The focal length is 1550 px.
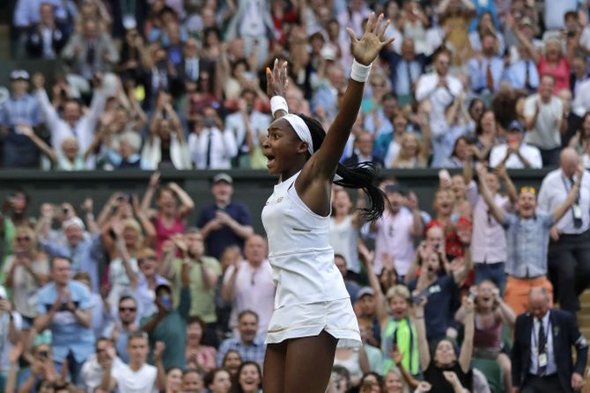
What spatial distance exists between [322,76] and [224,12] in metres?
2.37

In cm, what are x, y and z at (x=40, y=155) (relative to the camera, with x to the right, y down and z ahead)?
(-280, -46, 1705)

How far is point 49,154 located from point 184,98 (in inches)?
71.3

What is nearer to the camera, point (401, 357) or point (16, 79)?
point (401, 357)

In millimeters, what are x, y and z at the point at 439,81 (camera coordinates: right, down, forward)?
(1613, -1284, 17203)

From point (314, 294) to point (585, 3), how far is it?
13.0 m

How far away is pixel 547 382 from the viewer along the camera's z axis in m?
12.4

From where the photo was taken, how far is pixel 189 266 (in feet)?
45.3

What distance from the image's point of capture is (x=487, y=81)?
17.9 meters

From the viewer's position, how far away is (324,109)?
55.7ft

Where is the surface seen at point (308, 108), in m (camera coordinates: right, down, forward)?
(0.15, -0.94, 16.56)

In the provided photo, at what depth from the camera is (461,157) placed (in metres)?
15.6

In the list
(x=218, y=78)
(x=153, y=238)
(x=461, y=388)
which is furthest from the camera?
(x=218, y=78)

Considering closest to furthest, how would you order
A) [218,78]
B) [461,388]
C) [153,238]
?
[461,388], [153,238], [218,78]

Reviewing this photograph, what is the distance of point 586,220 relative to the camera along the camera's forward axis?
47.1 ft

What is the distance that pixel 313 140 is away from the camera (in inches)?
298

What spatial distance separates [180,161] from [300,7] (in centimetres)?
361

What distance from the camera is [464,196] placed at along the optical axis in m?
14.7

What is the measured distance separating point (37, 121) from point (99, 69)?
184 centimetres

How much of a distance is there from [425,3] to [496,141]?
4207mm

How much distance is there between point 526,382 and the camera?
12469mm

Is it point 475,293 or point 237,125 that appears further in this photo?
point 237,125

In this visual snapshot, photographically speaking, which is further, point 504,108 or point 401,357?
point 504,108
